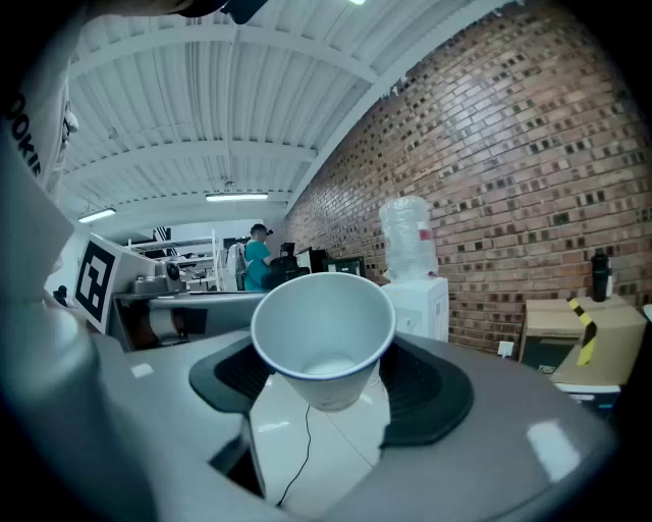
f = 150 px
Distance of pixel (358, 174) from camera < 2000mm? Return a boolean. True
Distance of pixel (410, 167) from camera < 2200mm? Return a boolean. True
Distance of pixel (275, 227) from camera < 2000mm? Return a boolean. False
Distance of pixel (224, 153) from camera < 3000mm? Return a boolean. True
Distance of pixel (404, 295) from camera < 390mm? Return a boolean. False
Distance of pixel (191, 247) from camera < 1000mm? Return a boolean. False
